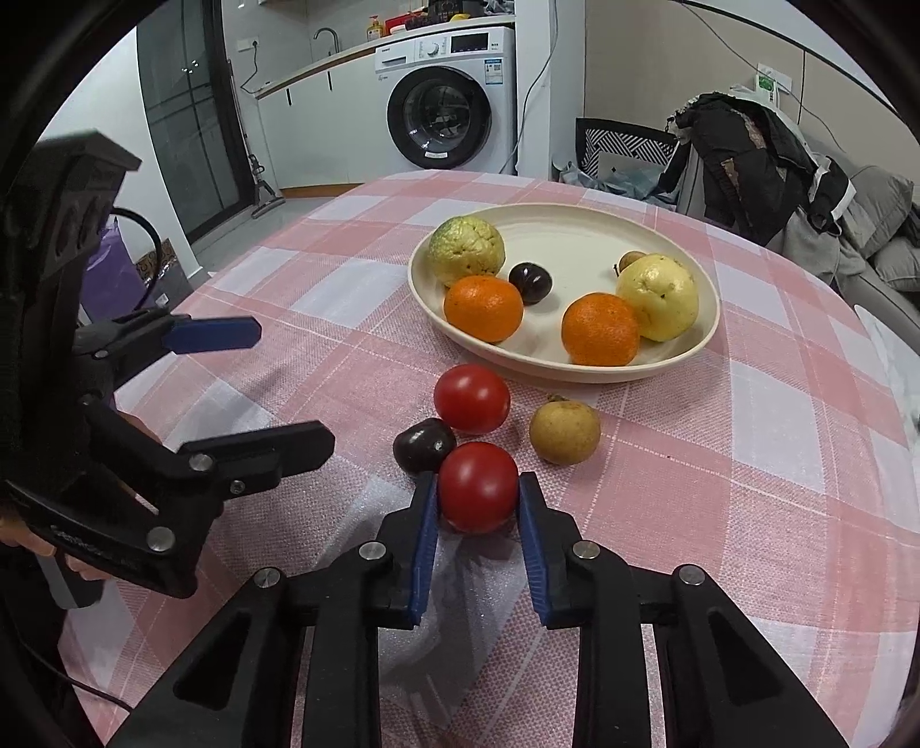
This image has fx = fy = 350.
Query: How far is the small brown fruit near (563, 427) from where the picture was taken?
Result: It's about 12.4 cm away.
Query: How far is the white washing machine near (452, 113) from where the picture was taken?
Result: It's about 109.4 cm away.
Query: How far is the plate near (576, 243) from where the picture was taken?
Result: It's about 24.6 cm away.
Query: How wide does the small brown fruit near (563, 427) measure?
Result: 2.7 cm, roughly.
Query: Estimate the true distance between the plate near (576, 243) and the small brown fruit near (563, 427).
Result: ~18.4 cm
